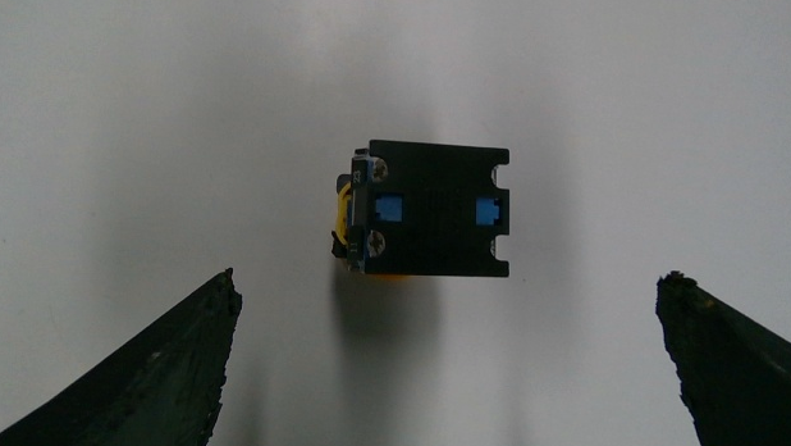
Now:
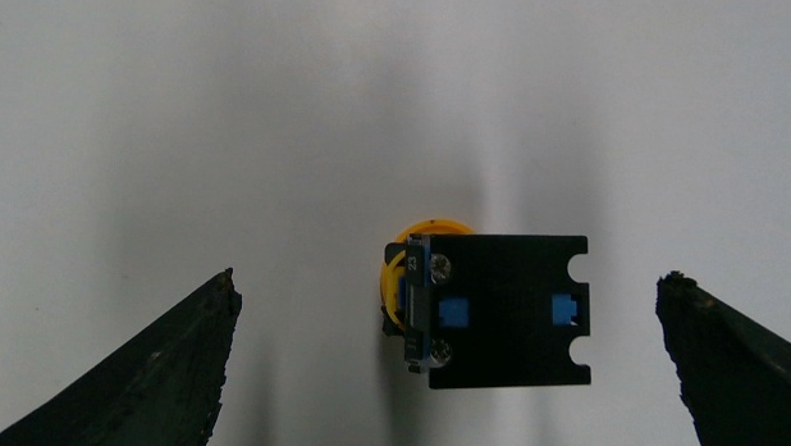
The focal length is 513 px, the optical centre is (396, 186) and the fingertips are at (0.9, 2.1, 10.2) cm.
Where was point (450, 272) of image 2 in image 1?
[387, 175]
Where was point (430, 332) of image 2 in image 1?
[367, 225]
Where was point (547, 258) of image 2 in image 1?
[473, 166]
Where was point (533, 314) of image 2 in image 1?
[459, 214]
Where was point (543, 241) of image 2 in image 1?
[470, 151]
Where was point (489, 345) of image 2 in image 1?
[419, 238]
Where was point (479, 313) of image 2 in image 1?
[411, 210]
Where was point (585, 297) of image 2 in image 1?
[506, 203]
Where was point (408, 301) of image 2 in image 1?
[353, 210]
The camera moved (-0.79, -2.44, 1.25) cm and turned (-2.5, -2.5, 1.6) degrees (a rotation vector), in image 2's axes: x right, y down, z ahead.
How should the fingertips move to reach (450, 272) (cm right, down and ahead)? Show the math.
In image 1: (387, 175)
Lens distortion: small
Corrected for the turn = (387, 175) rotated by (2.5, 2.5, -1.6) degrees = (409, 153)
Disparity in y = 153 - 272 = -119 px
Pixels from centre = 153 - 186 = -33 px
Depth = (focal length · move down - pixels from centre · move ahead) / disparity = (513 · (-2.44) - (-33) · 1.25) / (-119) = (-1251.72 - (-41.25)) / (-119) = -1210.47 / (-119) = 10.2 cm
Right of the camera = (x - centre x) · depth / focal length = (450 - 396) · 10.2 / 513 = 1.1 cm
Down from the camera = (y - centre y) · depth / focal length = (272 - 186) · 10.2 / 513 = 1.7 cm
Offset = (right, down, depth) - fingertips = (1.1, 1.7, 10.2) - (0.9, 2.1, 10.2) = (0.2, -0.4, 0.0) cm
Between the fingers? yes
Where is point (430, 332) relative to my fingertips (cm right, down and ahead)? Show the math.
In image 1: (367, 225)
Lens distortion: small
Corrected for the turn = (367, 225) rotated by (2.5, 2.5, -1.6) degrees = (390, 203)
Disparity in y = 203 - 332 = -129 px
Pixels from centre = 203 - 186 = 17 px
Depth = (focal length · move down - pixels from centre · move ahead) / disparity = (513 · (-2.44) - 17 · 1.25) / (-129) = (-1251.72 - 21.25) / (-129) = -1272.97 / (-129) = 9.9 cm
Right of the camera = (x - centre x) · depth / focal length = (430 - 396) · 9.9 / 513 = 0.7 cm
Down from the camera = (y - centre y) · depth / focal length = (332 - 186) · 9.9 / 513 = 2.8 cm
Offset = (right, down, depth) - fingertips = (0.7, 2.8, 9.9) - (0.9, 2.1, 10.2) = (-0.2, 0.7, -0.3) cm
Between the fingers? yes
